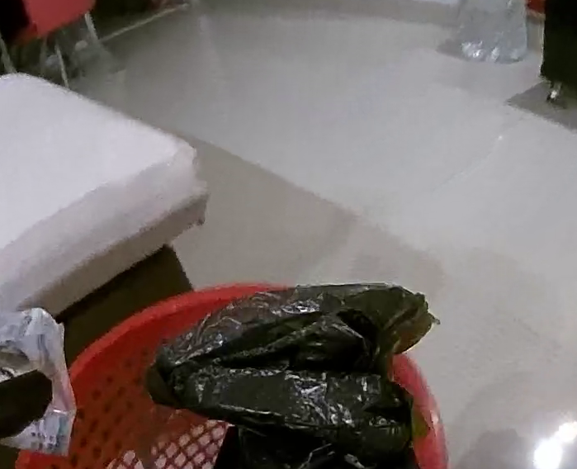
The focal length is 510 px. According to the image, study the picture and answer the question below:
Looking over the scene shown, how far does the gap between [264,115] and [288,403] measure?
141.7 cm

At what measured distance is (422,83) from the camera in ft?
4.727

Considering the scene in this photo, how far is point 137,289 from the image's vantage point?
18.45 inches

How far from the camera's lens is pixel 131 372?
0.273 metres

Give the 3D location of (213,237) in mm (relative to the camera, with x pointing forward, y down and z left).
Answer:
(1030, 4, 152)

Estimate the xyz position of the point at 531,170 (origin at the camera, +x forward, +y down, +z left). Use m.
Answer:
(1.007, -0.153, -0.516)

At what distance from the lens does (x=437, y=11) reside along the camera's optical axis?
190.7 cm

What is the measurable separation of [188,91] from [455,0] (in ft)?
3.607

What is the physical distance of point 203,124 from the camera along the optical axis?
4.960ft

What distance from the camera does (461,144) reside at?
44.56 inches

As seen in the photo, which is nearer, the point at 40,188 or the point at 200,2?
the point at 40,188

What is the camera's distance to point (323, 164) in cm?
116.7

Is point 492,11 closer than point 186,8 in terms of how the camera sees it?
Yes

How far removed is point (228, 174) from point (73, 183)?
2.719 feet

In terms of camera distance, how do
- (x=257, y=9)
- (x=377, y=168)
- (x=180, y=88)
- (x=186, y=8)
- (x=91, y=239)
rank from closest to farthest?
(x=91, y=239)
(x=377, y=168)
(x=180, y=88)
(x=257, y=9)
(x=186, y=8)

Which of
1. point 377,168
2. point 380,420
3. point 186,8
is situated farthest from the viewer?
point 186,8

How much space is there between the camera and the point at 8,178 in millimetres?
443

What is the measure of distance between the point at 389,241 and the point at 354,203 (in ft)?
0.473

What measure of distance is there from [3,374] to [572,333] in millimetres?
736

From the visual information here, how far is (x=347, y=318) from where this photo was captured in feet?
0.340

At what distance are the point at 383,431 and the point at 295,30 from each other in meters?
2.231

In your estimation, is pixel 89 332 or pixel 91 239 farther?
pixel 89 332

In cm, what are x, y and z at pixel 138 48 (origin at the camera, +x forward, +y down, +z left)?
(260.6, -104.8, 82.4)
